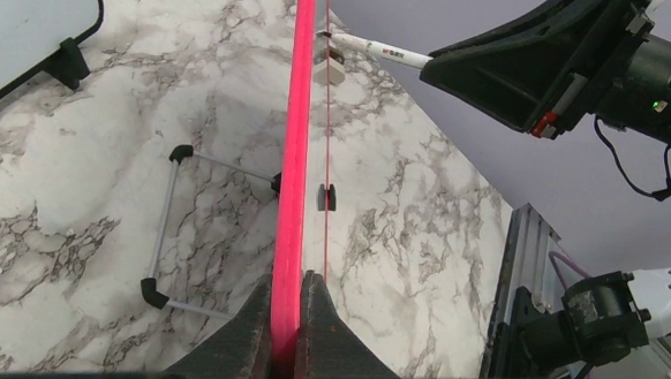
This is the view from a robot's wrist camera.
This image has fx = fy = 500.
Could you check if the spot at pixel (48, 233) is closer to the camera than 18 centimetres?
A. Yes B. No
B
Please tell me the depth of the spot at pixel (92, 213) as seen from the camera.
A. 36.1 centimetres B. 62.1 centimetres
A
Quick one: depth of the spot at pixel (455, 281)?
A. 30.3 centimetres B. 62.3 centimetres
B
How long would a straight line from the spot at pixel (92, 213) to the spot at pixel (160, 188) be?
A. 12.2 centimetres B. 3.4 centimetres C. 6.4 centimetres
C
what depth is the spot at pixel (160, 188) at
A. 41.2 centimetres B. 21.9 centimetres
A
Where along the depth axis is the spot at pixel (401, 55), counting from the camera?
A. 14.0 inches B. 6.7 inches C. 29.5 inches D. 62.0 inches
A
